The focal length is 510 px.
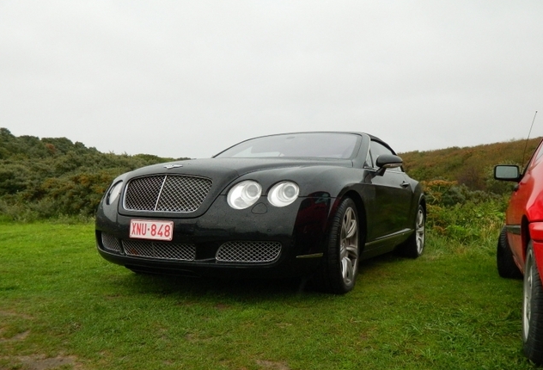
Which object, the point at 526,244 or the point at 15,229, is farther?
the point at 15,229

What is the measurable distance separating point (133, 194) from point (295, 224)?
127 cm

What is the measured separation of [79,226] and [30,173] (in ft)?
30.0

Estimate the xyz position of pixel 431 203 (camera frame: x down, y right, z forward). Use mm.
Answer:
(400, 3464, 11057)

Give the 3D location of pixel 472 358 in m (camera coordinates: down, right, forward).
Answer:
(0.81, 0.94, 2.39)

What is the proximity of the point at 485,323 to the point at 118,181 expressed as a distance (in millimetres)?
2818

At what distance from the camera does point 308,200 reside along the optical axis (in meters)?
3.36

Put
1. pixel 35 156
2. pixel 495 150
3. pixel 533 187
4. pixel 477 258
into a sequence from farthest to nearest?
pixel 495 150 → pixel 35 156 → pixel 477 258 → pixel 533 187

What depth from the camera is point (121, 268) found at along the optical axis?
15.5ft

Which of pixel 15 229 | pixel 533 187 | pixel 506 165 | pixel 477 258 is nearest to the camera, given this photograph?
pixel 533 187

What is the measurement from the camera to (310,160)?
14.0ft

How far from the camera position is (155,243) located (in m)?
3.52

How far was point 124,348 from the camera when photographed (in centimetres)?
253

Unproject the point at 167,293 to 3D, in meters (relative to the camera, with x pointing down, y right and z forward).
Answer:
(0.78, -0.75, 3.69)

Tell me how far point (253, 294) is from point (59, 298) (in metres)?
1.36

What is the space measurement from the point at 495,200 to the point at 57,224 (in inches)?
364

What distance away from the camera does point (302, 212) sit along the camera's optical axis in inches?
130

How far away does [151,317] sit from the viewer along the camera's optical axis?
10.1 feet

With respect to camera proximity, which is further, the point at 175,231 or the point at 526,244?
the point at 175,231

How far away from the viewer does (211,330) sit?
111 inches

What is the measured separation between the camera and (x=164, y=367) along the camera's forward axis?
229cm

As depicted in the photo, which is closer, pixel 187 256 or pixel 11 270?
pixel 187 256

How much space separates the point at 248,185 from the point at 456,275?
2.22m
